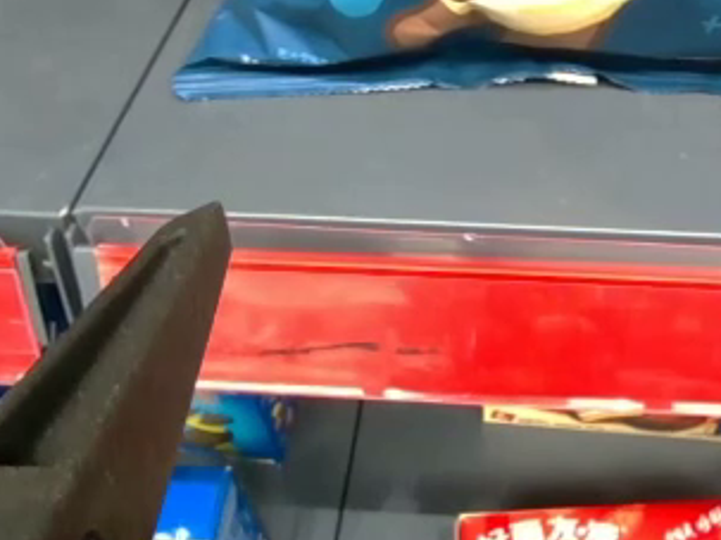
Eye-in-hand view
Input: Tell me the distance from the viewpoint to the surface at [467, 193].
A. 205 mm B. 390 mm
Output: A.
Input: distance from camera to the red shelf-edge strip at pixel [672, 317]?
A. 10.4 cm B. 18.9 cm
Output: B.
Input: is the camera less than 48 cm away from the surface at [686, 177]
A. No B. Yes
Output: B.
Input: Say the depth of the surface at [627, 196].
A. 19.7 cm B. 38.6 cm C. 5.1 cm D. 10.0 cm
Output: A.
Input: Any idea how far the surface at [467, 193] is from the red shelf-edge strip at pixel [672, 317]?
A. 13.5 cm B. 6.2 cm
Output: B.
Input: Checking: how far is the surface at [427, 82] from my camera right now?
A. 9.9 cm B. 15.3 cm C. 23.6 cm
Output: C.
